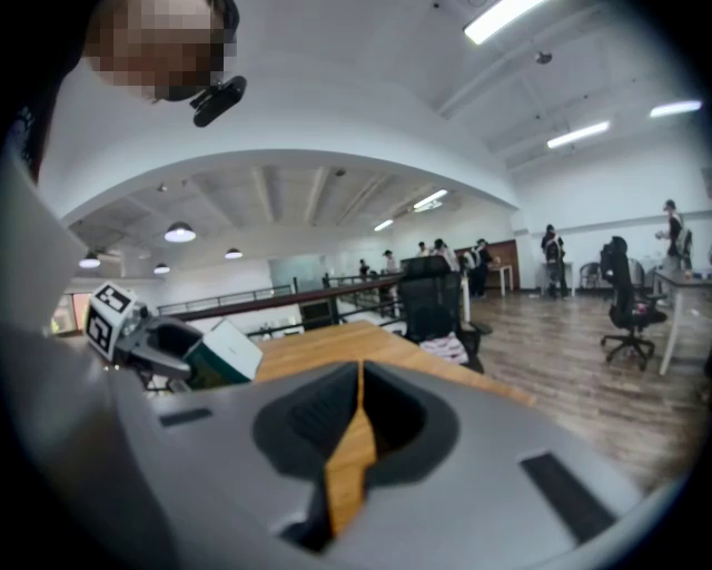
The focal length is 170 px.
1. Is the point at [305, 246] less than 5 m from the camera? Yes or no?
no
2. Is the point at [510, 344] less than 0.7 m from the camera? Yes or no?
no
3. Is the point at [412, 302] less than 0.6 m from the camera? Yes or no?
no
